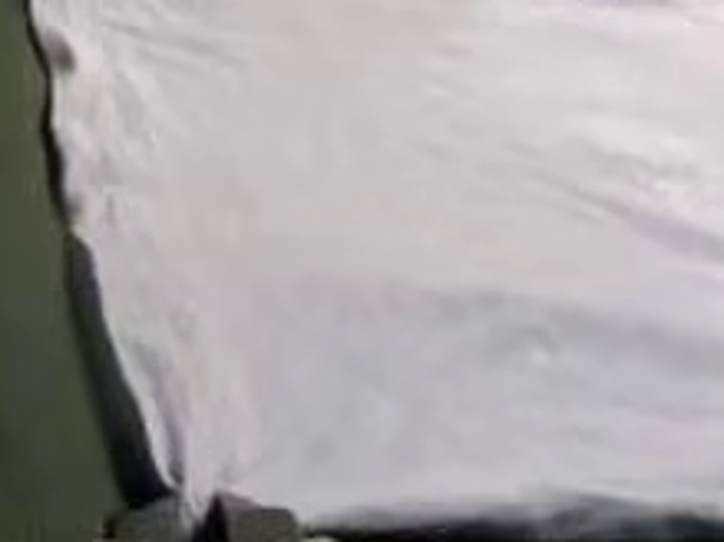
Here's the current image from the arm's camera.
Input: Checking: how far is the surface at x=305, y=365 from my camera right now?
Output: About 29.1 cm from the camera.
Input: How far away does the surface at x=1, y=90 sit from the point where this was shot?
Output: 34.5 cm.
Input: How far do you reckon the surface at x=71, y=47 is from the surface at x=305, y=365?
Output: approx 16.1 cm
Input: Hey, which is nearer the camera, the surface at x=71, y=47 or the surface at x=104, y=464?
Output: The surface at x=104, y=464 is nearer the lens.
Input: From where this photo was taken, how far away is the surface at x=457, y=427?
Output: It's roughly 29.4 cm from the lens.
